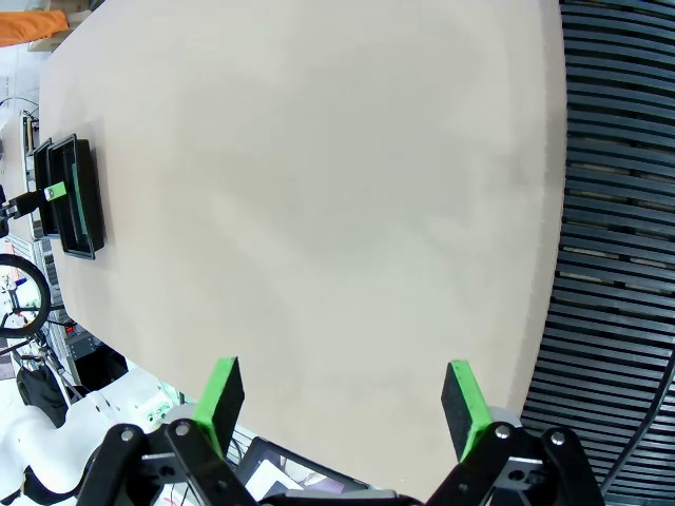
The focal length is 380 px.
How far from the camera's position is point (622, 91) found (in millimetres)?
145

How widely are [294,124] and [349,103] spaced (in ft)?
0.167

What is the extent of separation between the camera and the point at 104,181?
1.543 ft

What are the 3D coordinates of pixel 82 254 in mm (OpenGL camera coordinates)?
(-413, 16, -519)

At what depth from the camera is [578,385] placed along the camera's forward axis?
7.84 inches

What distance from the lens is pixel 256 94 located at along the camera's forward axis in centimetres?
29.3

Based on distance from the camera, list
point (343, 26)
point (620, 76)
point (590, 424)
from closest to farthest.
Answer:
1. point (620, 76)
2. point (590, 424)
3. point (343, 26)

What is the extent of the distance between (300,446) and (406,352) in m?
0.194

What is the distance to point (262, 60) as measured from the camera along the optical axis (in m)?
0.281

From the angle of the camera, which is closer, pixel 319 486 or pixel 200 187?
pixel 200 187

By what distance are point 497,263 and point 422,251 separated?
0.173ft

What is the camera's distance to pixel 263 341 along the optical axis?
1.204 feet

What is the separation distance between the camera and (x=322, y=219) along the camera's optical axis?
0.959ft

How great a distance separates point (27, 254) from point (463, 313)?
76.52 inches

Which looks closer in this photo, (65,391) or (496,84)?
(496,84)

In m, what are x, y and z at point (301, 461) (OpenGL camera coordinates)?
(-0.061, -0.347, -0.603)

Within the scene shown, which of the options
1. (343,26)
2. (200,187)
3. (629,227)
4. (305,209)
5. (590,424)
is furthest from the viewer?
(200,187)

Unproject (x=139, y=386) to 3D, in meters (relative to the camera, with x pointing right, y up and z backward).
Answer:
(-0.462, -0.287, -0.774)

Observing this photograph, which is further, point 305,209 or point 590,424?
point 305,209

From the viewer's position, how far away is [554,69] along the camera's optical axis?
17.7cm

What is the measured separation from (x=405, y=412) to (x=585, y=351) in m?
0.160

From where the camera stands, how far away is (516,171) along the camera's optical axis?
0.685 feet

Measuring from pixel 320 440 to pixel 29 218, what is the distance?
5.346ft
